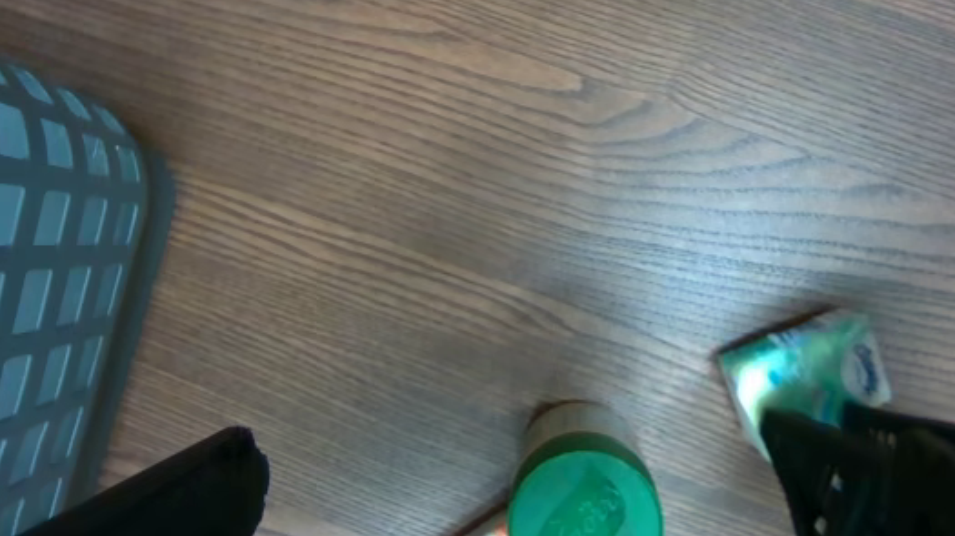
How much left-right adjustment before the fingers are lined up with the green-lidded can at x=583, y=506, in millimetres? Just about 14 millimetres right.
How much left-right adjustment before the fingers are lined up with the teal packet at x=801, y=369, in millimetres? Just about 127 millimetres right.
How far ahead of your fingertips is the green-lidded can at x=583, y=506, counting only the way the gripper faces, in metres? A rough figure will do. Close to 0.10 metres.
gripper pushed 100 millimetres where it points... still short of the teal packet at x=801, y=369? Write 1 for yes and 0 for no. 1
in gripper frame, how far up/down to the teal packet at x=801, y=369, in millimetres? Shift 111 millimetres down.
